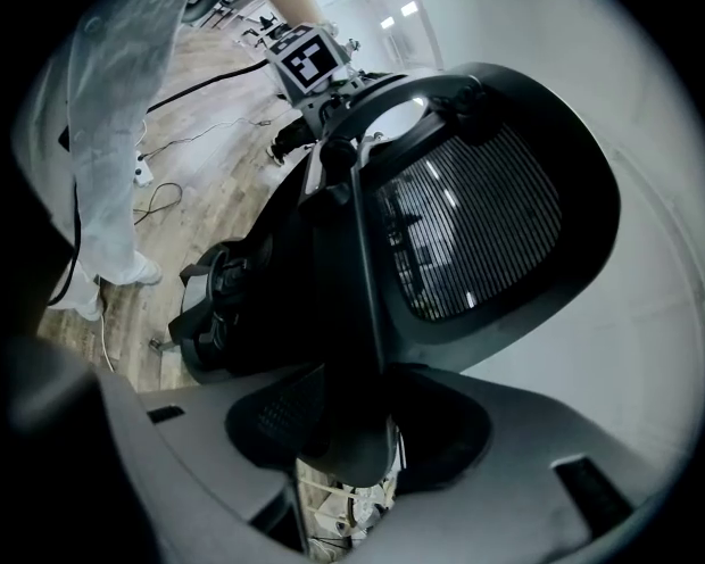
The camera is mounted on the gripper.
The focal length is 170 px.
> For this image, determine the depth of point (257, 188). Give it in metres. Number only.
1.311
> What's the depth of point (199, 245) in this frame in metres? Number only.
0.804
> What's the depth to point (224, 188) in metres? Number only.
0.998
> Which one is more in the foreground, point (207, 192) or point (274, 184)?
point (207, 192)
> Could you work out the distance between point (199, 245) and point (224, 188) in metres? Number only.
0.511
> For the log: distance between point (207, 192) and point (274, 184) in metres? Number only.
0.796
